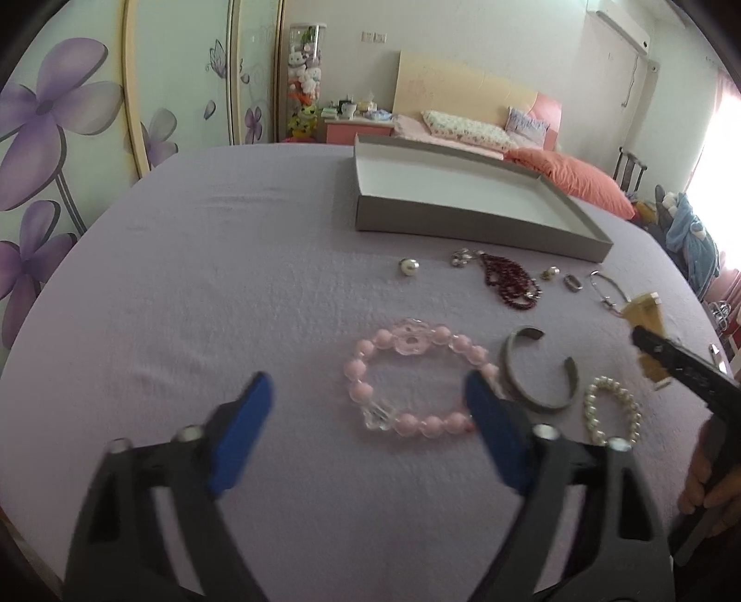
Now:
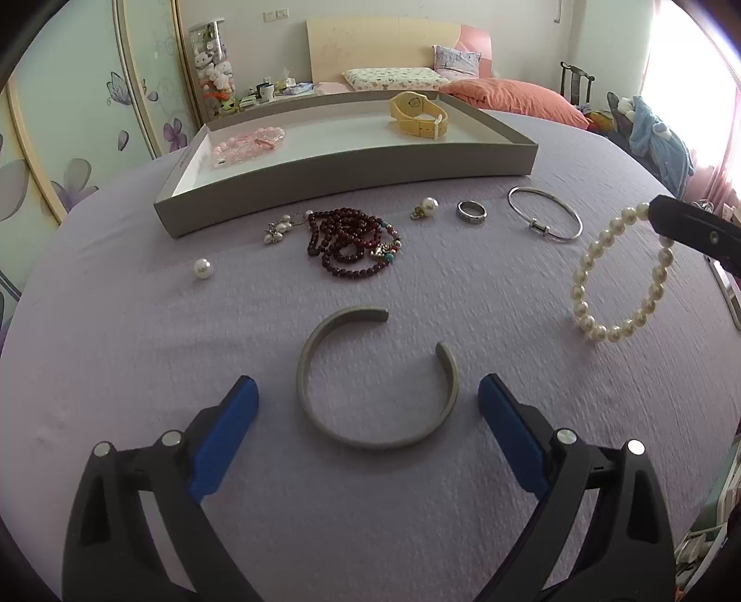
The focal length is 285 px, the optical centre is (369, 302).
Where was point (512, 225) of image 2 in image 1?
[593, 297]
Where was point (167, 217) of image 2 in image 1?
[363, 211]
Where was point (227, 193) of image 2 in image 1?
[425, 214]
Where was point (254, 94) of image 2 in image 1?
[335, 107]
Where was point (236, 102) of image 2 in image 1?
[317, 110]
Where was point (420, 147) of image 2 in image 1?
[551, 228]
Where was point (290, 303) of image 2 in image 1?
[482, 313]
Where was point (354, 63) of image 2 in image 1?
[434, 105]
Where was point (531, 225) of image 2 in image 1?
[604, 300]
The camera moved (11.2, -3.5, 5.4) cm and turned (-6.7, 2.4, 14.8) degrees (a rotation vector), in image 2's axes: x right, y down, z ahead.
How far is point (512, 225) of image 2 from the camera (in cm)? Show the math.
Match in image 1: (593, 297)
Lens distortion: too large to triangulate
Depth ~ 18.1 cm
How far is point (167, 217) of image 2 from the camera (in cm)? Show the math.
Match in image 1: (363, 211)
Lens distortion: too large to triangulate
Depth ~ 16.4 cm
